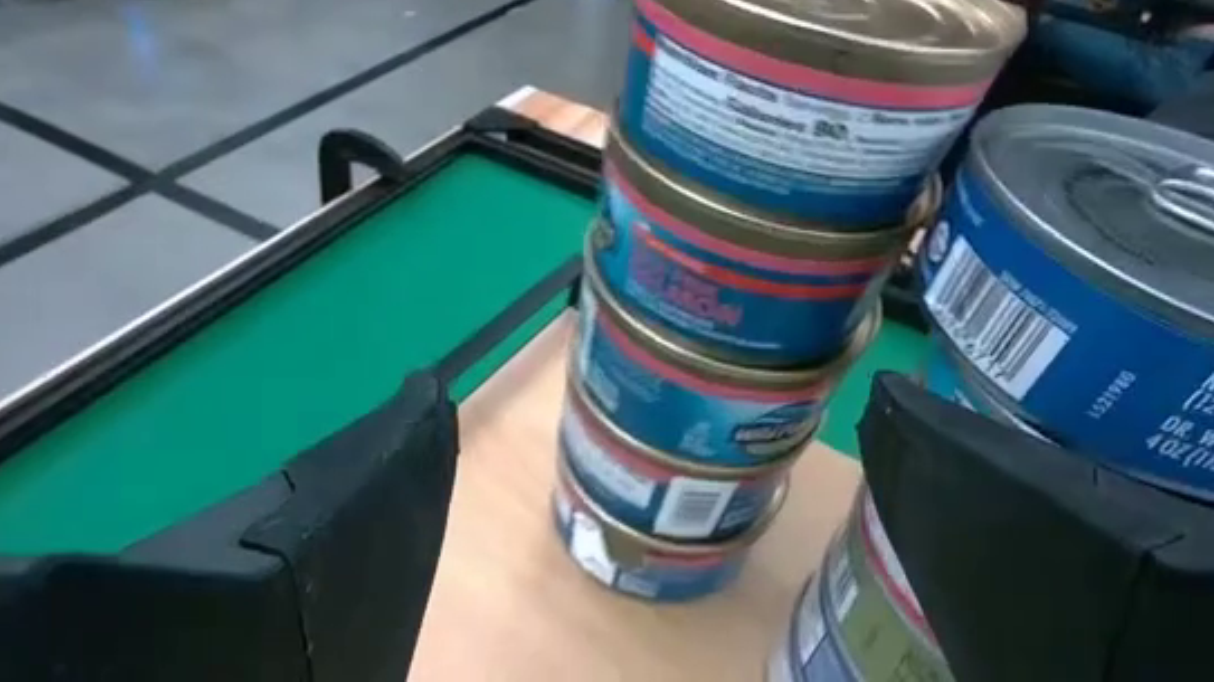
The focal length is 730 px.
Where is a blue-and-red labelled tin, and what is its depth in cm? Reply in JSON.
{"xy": [759, 287], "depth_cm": 16.5}
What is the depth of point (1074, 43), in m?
1.745
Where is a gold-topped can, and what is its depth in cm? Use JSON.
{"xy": [819, 52], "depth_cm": 13.2}
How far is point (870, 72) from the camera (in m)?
0.133
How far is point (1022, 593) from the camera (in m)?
0.071
